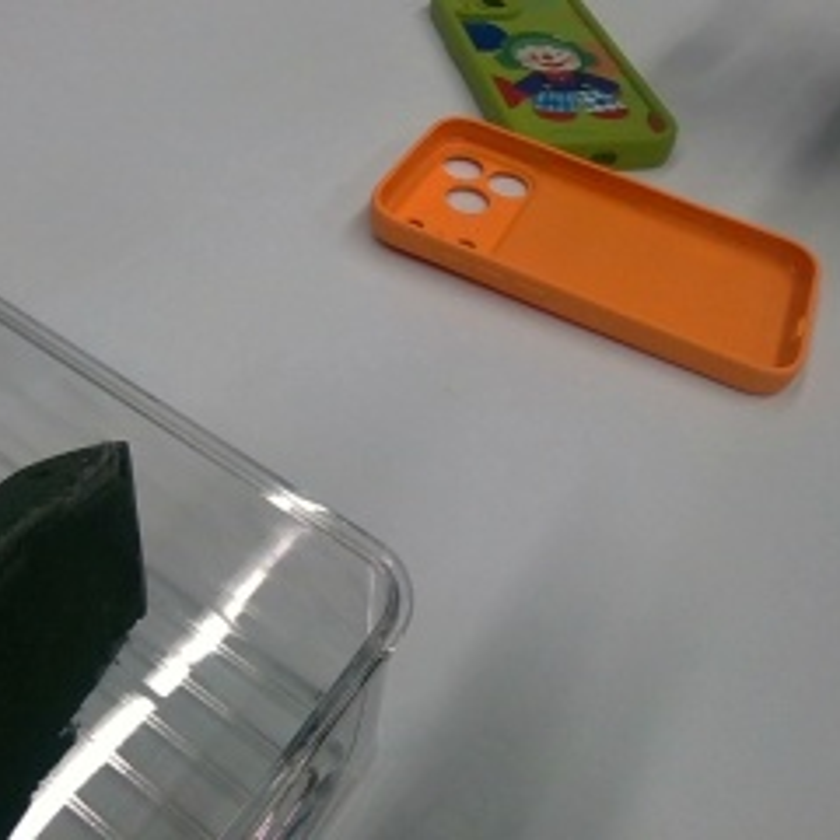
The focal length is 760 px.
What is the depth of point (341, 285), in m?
0.248
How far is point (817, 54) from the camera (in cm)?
39.8
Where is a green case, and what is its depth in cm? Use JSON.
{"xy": [558, 82], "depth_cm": 32.6}
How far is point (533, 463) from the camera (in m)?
0.211
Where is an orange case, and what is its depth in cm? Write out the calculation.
Pixel: (610, 264)
Endpoints: (391, 169), (811, 333)
Span in the image = sqrt((811 - 391)**2 + (333 - 169)**2) = 451 px
Real span ~ 15.5 cm
Distance from the camera = focal length * real span / span in the image = 760 * 15.5 / 451 = 26.1 cm
